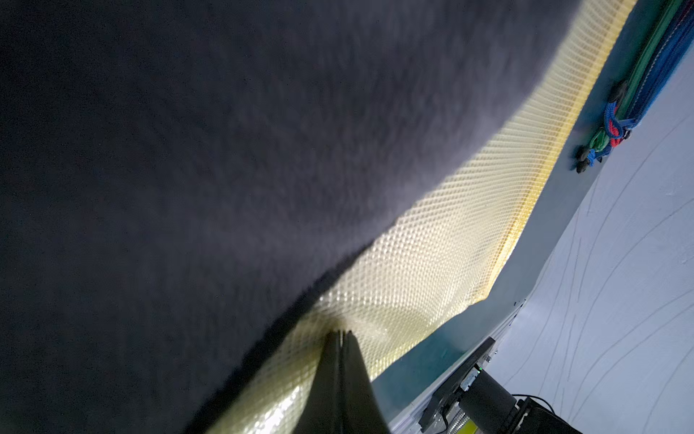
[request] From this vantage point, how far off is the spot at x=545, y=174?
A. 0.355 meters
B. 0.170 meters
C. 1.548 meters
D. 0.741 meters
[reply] B.
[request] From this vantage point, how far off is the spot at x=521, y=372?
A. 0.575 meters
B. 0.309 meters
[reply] A.
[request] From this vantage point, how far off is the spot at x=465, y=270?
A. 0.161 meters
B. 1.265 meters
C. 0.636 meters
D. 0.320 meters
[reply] A.
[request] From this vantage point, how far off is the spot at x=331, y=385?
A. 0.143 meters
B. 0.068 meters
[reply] B.
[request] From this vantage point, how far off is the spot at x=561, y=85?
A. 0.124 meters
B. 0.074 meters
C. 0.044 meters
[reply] A.
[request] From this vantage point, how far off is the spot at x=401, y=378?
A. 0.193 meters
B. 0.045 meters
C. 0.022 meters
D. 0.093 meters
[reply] A.
